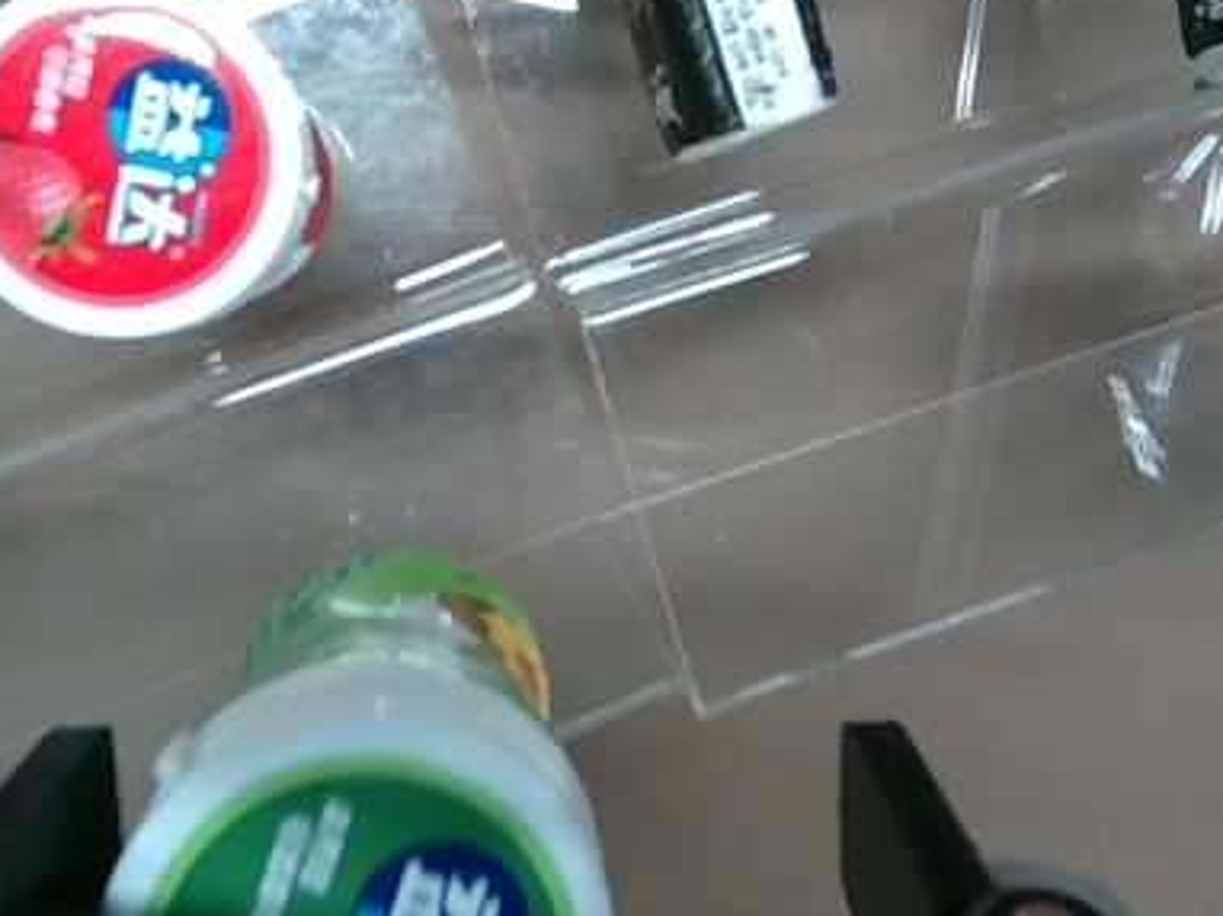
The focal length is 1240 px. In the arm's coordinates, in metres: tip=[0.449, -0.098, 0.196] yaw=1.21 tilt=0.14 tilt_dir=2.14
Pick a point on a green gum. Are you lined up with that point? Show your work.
Green gum: at (353, 901)
Where the gripper would land: (490, 736)
Error right in the image ~ -0.015 m
Error up in the image ~ -0.007 m
Image right, in the arm's axes = (cos(yaw), sin(yaw)) = (cos(1.21), sin(1.21)) = (0.353, 0.936)
Image up, in the arm's axes = (-sin(yaw), cos(yaw)) = (-0.936, 0.353)
Move = error right * image right + error up * image up = -0.015 * (0.353, 0.936) + (-0.007) * (-0.936, 0.353) = (0.001, -0.017) m
New position = tip + move = (0.449, -0.098) + (0.001, -0.017) = (0.450, -0.115) m
Length of the move = sqrt(0.001**2 + (-0.017)**2) = 0.017 m
Lined up (within 0.02 m)? 0.017 < 0.02, so yes
